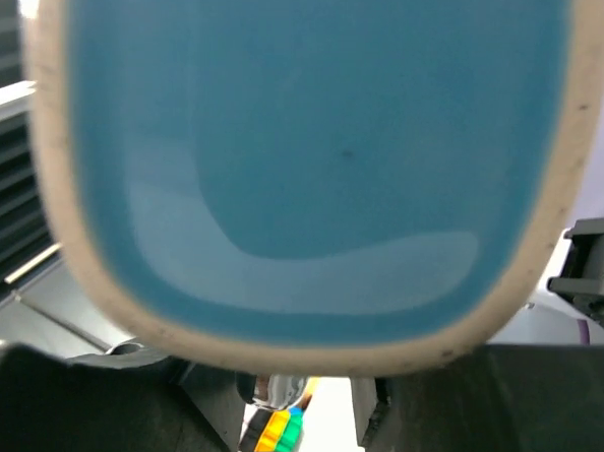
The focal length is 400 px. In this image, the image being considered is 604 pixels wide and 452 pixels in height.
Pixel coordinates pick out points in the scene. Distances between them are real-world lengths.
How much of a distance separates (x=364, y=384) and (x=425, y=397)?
4.6 centimetres

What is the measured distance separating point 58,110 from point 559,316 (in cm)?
66.4

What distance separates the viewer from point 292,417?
205.4 centimetres

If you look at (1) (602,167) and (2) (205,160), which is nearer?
(2) (205,160)

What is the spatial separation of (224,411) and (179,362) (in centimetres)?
3.4

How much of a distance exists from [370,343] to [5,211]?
9.077ft

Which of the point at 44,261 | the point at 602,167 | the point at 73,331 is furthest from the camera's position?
the point at 44,261

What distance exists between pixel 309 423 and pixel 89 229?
2311 mm

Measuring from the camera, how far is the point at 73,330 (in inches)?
97.22

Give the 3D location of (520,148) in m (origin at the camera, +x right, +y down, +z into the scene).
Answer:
(0.024, -0.008, 0.043)

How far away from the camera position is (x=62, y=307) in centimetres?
255.4

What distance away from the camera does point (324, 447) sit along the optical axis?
79.22 inches

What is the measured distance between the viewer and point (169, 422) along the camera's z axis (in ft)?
0.20

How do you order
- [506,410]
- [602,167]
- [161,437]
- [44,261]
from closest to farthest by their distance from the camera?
1. [506,410]
2. [161,437]
3. [602,167]
4. [44,261]

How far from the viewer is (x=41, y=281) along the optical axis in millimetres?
2629

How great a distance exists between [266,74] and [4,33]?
2.28 meters

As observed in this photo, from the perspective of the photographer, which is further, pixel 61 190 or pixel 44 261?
pixel 44 261

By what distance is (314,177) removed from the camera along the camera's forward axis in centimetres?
4.3

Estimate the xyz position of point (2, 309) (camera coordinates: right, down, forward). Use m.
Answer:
(-1.812, 0.505, 2.456)

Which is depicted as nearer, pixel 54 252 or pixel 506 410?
pixel 506 410

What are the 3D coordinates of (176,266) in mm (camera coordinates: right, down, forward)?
(-13, 4, 43)

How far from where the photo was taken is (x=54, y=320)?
247.7 cm

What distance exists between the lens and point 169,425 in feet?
0.20
